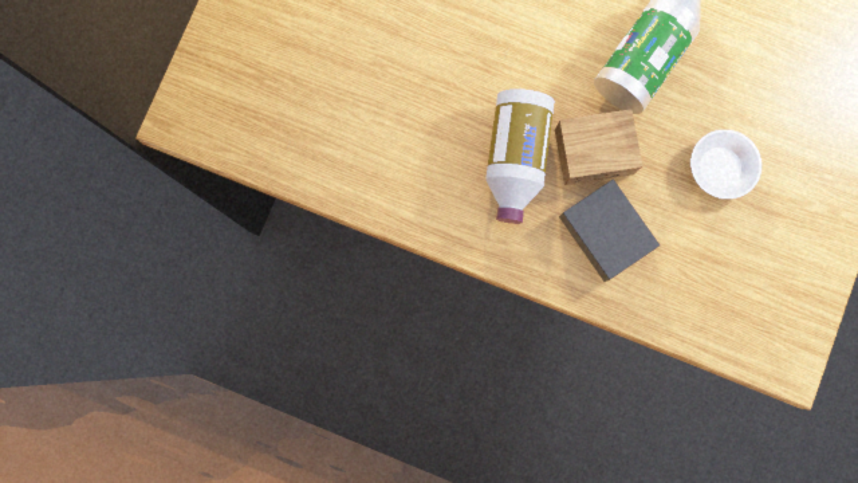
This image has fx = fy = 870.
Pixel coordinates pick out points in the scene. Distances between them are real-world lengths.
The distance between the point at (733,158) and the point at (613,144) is 155 millimetres.
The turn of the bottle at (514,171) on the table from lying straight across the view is 82 degrees.
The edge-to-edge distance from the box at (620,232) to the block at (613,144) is 6 millimetres.
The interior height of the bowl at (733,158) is 19 millimetres.
